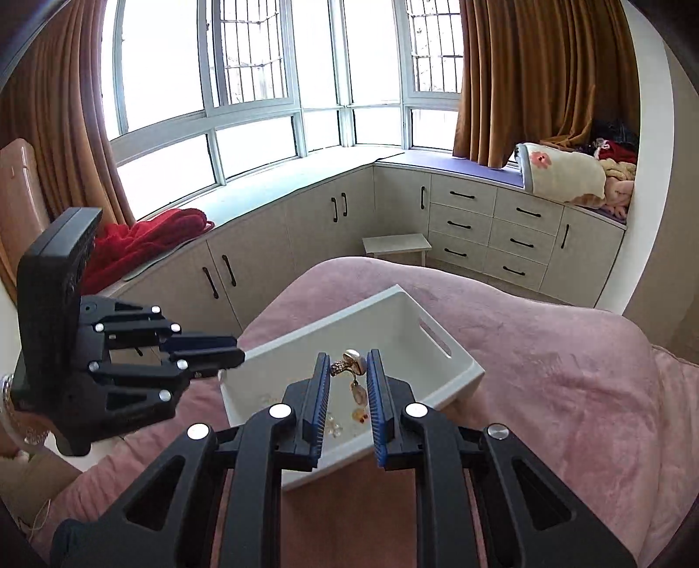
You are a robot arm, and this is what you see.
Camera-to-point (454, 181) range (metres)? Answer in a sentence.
It's roughly 1.214 m from the lens.
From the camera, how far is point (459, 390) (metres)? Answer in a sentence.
Its depth is about 0.265 m.
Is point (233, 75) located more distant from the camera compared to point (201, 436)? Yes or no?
Yes.
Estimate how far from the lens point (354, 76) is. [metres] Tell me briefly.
Close to 1.696 m.
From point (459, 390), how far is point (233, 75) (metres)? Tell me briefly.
Best guess: 1.801 m.
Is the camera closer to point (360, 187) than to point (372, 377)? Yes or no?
No.
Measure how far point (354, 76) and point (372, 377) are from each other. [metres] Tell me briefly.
approx 2.404 m
